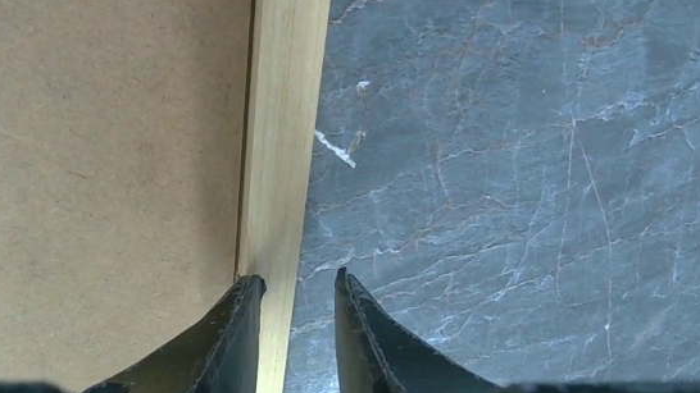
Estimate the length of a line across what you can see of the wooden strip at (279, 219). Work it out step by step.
True span ≈ 1.7 cm
Edges: (242, 215), (302, 222)
Span in the image = √((302 - 242)² + (222 - 215)²) = 60 px
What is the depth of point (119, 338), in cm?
15.8
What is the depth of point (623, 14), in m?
0.16
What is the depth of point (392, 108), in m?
0.16
